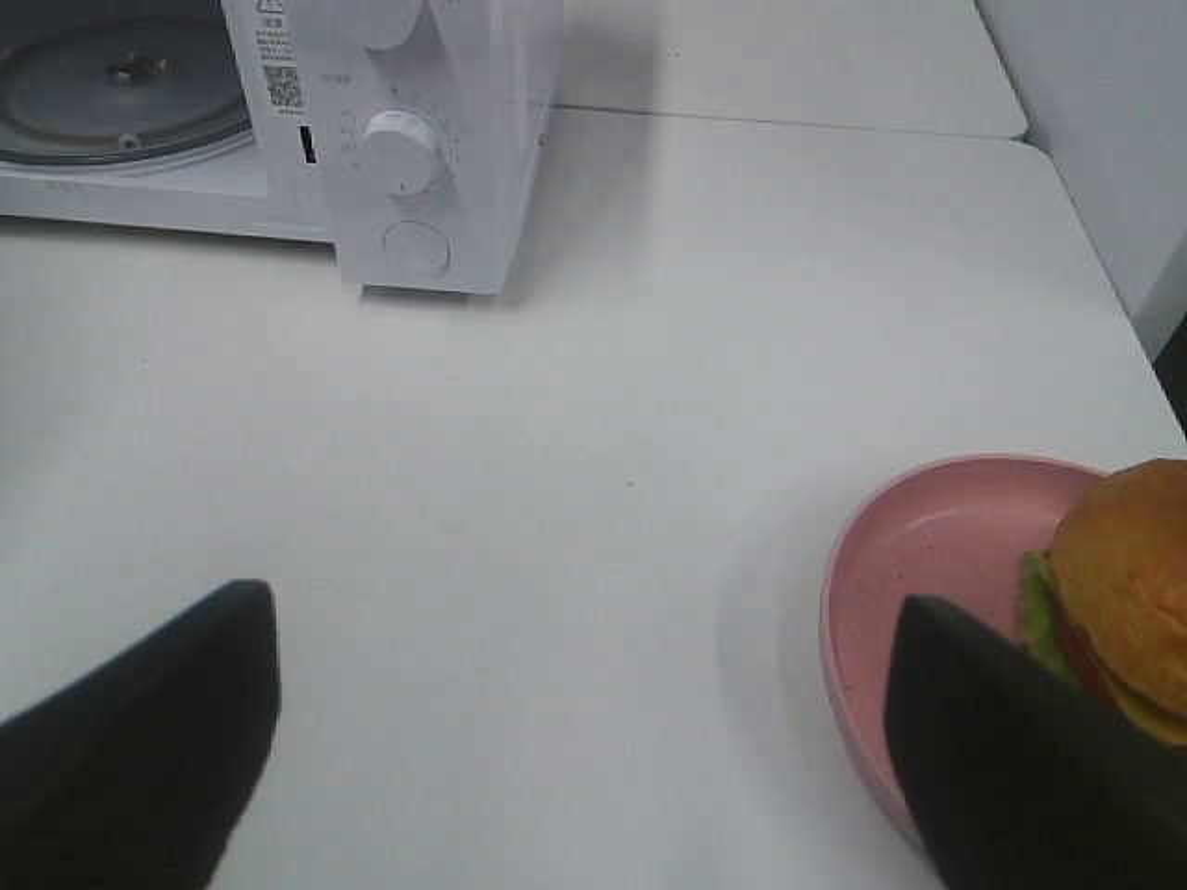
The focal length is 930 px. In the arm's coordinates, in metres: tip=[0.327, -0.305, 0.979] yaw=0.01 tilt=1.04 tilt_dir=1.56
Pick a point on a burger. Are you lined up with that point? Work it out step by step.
Burger: pixel (1128, 590)
Spot straight below the gripper: below the picture
Gap right in the picture ~ 0.174 m
Gap up in the picture ~ 0.099 m
Picture right, in the arm's axes = (cos(yaw), sin(yaw)) = (cos(0.01), sin(0.01)) = (1.000, 0.010)
Picture up, in the arm's axes = (-sin(yaw), cos(yaw)) = (-0.010, 1.000)
Move = gap right * picture right + gap up * picture up = 0.174 * (1.000, 0.010) + 0.099 * (-0.010, 1.000) = (0.173, 0.101) m
Target = tip + move = (0.327, -0.305) + (0.173, 0.101) = (0.500, -0.204) m
Length of the move = sqrt(0.173**2 + 0.101**2) = 0.200 m
Lined up (within 0.02 m)? 0.200 >= 0.02, so no
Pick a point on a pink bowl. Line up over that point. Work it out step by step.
Pink bowl: pixel (930, 583)
Spot straight below the gripper: below the picture
Gap right in the picture ~ 0.148 m
Gap up in the picture ~ 0.146 m
Picture right, in the arm's axes = (cos(yaw), sin(yaw)) = (cos(0.01), sin(0.01)) = (1.000, 0.010)
Picture up, in the arm's axes = (-sin(yaw), cos(yaw)) = (-0.010, 1.000)
Move = gap right * picture right + gap up * picture up = 0.148 * (1.000, 0.010) + 0.146 * (-0.010, 1.000) = (0.147, 0.147) m
Target = tip + move = (0.327, -0.305) + (0.147, 0.147) = (0.474, -0.158) m
Length of the move = sqrt(0.147**2 + 0.147**2) = 0.208 m
Already lined up (within 0.02 m)? 0.208 >= 0.02, so no
